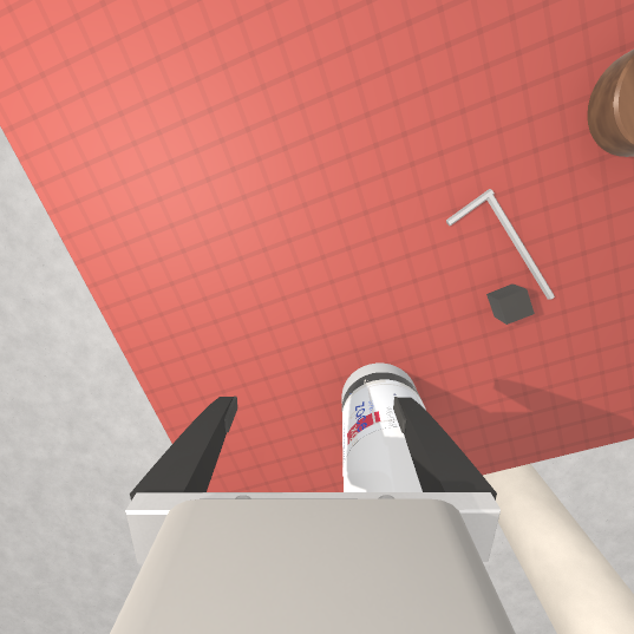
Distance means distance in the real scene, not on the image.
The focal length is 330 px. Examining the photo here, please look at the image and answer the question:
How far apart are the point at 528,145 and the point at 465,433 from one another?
198 millimetres

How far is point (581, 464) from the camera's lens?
1060 millimetres

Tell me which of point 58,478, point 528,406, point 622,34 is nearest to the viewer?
point 622,34

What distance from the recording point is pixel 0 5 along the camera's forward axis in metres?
0.189

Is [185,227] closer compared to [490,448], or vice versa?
[185,227]

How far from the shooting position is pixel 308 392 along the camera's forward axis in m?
0.246

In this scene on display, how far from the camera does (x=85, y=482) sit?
3.965 feet

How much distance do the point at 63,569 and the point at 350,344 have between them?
71.07 inches

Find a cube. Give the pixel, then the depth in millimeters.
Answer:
[510,304], 200 millimeters

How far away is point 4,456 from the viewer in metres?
1.199

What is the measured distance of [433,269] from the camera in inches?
8.45

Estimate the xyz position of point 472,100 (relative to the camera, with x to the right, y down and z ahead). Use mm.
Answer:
(90, -124, 187)

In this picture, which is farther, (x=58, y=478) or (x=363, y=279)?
(x=58, y=478)

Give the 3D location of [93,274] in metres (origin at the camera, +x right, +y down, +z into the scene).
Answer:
(-0.155, -0.030, 0.231)

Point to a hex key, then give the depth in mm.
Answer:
[510, 233], 202 mm

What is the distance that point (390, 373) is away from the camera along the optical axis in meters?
0.220

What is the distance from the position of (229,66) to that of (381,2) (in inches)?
3.57

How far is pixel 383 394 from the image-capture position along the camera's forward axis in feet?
0.633

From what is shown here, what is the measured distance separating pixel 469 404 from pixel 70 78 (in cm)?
33.4
